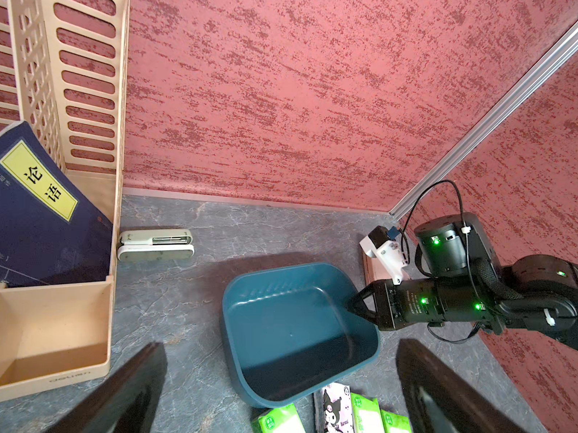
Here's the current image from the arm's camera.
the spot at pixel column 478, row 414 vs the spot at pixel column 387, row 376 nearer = spot at pixel column 478, row 414
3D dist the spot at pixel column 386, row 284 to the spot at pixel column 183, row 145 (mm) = 410
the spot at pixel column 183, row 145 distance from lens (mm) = 446
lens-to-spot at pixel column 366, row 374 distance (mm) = 433
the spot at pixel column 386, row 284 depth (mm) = 359
